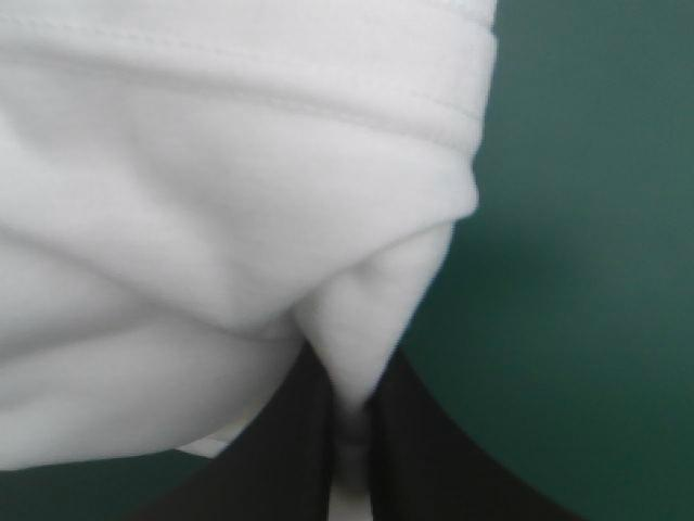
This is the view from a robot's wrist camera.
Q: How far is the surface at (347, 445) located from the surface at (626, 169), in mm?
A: About 102 mm.
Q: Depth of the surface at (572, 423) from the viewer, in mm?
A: It's about 162 mm away.
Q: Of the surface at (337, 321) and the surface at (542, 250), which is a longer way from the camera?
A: Looks like the surface at (542, 250).
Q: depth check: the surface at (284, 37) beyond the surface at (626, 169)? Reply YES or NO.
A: NO
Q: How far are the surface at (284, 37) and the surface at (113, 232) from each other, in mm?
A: About 46 mm, straight-line.
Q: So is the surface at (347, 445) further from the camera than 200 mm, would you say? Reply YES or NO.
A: NO
